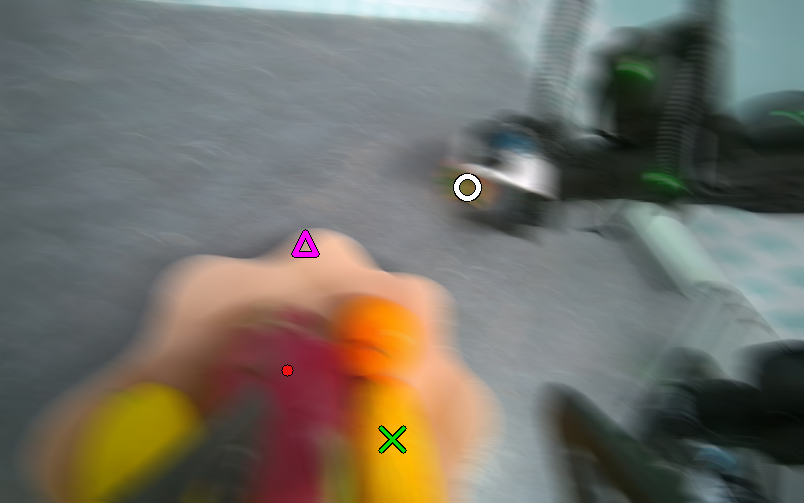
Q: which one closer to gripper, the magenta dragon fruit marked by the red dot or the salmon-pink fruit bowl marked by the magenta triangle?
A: the magenta dragon fruit
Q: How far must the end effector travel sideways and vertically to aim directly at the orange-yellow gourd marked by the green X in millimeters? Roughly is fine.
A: left 8 millimetres, down 104 millimetres
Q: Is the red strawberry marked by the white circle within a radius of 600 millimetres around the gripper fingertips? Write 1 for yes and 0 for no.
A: 1
